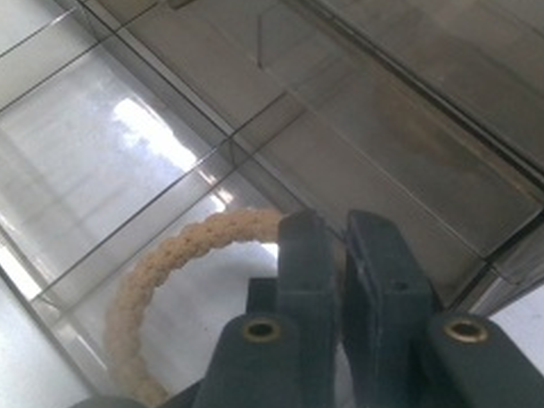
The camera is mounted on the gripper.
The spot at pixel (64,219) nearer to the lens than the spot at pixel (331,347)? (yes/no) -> No.
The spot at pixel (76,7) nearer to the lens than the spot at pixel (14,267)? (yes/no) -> No.
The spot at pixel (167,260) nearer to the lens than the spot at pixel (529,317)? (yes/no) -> Yes.
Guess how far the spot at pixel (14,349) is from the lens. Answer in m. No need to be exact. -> Approx. 0.13 m.
